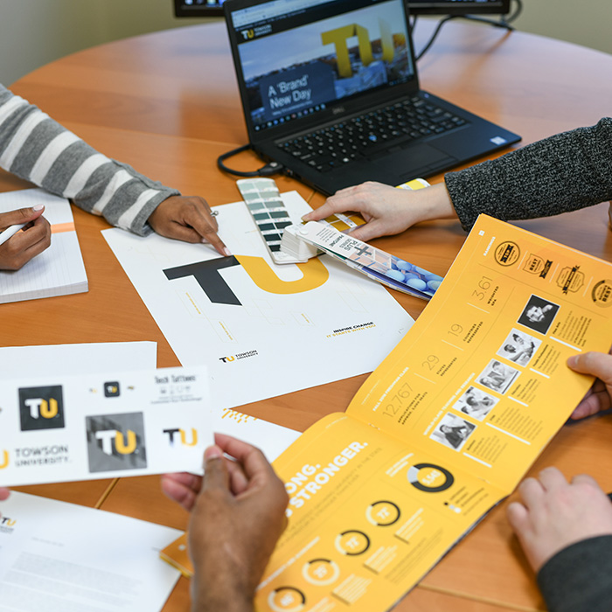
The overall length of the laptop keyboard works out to 1 ft.
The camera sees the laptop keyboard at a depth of 5 ft.
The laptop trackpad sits 5 ft from the camera.
